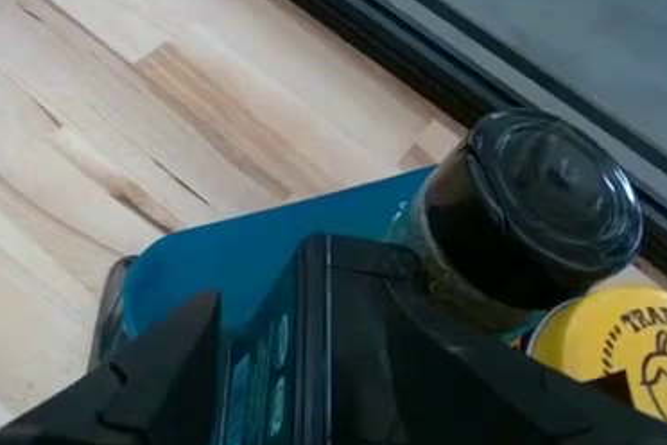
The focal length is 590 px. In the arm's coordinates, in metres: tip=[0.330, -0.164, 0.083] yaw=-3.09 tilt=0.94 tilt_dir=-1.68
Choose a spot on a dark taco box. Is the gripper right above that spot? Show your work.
Dark taco box: at (305, 366)
Going straight down, the gripper lands at: (281, 353)
Error right in the picture ≈ 0.004 m
Error up in the picture ≈ -0.004 m
Picture right, in the arm's axes = (cos(yaw), sin(yaw)) = (cos(-3.09), sin(-3.09)) = (-0.999, -0.052)
Picture up, in the arm's axes = (-sin(yaw), cos(yaw)) = (0.052, -0.999)
Move = error right × picture right + error up × picture up = 0.004 × (-0.999, -0.052) + (-0.004) × (0.052, -0.999) = (-0.004, 0.004) m
Goal = tip + move = (0.330, -0.164) + (-0.004, 0.004) = (0.326, -0.160) m
Length of the move = √((-0.004)² + 0.004²) = 0.006 m
Lined up (within 0.02 m)? 0.006 < 0.02, so yes
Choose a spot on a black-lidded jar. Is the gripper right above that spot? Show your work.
Black-lidded jar: at (531, 205)
Going straight down, the gripper lands at: (281, 353)
Error right in the picture ≈ 0.047 m
Error up in the picture ≈ 0.026 m
Picture right, in the arm's axes = (cos(yaw), sin(yaw)) = (cos(-3.09), sin(-3.09)) = (-0.999, -0.052)
Picture up, in the arm's axes = (-sin(yaw), cos(yaw)) = (0.052, -0.999)
Move = error right × picture right + error up × picture up = 0.047 × (-0.999, -0.052) + 0.026 × (0.052, -0.999) = (-0.046, -0.028) m
Goal = tip + move = (0.330, -0.164) + (-0.046, -0.028) = (0.284, -0.192) m
Length of the move = √((-0.046)² + (-0.028)²) = 0.054 m
Lined up (within 0.02 m)? 0.054 ≥ 0.02, so no
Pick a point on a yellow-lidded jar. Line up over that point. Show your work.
Yellow-lidded jar: at (657, 366)
Going straight down, the gripper lands at: (281, 353)
Error right in the picture ≈ 0.062 m
Error up in the picture ≈ -0.009 m
Picture right, in the arm's axes = (cos(yaw), sin(yaw)) = (cos(-3.09), sin(-3.09)) = (-0.999, -0.052)
Picture up, in the arm's axes = (-sin(yaw), cos(yaw)) = (0.052, -0.999)
Move = error right × picture right + error up × picture up = 0.062 × (-0.999, -0.052) + (-0.009) × (0.052, -0.999) = (-0.062, 0.006) m
Goal = tip + move = (0.330, -0.164) + (-0.062, 0.006) = (0.268, -0.158) m
Length of the move = √((-0.062)² + 0.006²) = 0.062 m
Lined up before the move (within 0.02 m)? 0.062 ≥ 0.02, so no
